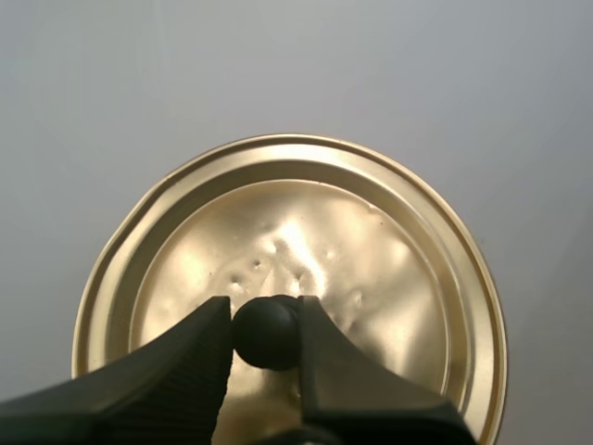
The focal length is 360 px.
Which is at a greater distance from the camera, point column 552, row 336 or point column 173, row 72? Use a full sentence. Of the pair point column 552, row 336 and point column 173, row 72, the one farther out is point column 552, row 336.
Which is at a greater distance from the camera, point column 435, row 84 or point column 511, row 379? Use a full sentence. Of the pair point column 435, row 84 and point column 511, row 379, the one farther out is point column 511, row 379.
Which is at a greater distance from the camera, point column 508, row 429 or point column 481, row 167? Use a full sentence. Of the pair point column 508, row 429 and point column 481, row 167, the one farther out is point column 508, row 429.
Is point column 103, row 173 nearer than 70 centimetres to the camera or not? Yes or no? yes
